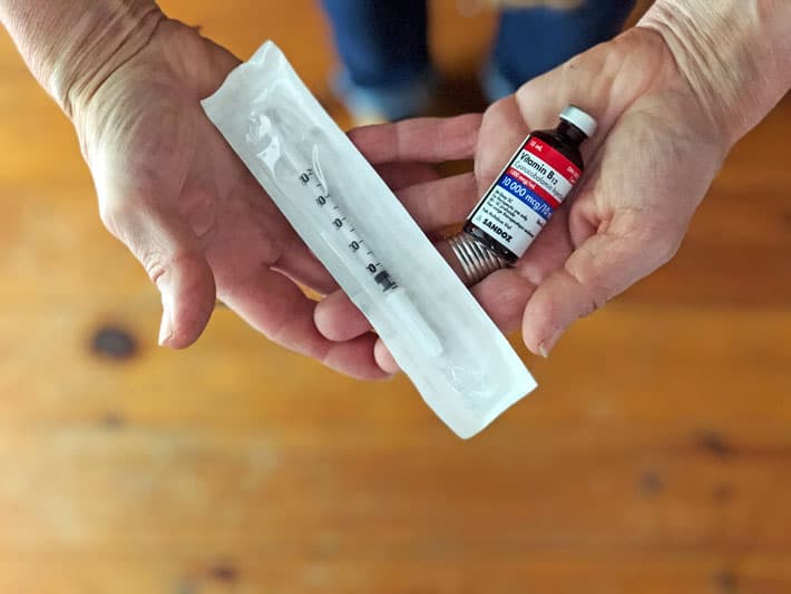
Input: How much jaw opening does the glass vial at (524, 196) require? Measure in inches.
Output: Roughly 0.8 in.
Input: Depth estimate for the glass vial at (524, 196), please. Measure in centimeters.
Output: About 38.2 cm.
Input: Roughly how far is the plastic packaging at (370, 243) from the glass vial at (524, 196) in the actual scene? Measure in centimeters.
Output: They're about 5.6 cm apart.
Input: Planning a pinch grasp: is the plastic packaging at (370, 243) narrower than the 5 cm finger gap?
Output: Yes.
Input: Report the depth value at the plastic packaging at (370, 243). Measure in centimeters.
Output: Close to 40.5 cm.
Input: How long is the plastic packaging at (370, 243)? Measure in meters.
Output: Around 0.146 m long.
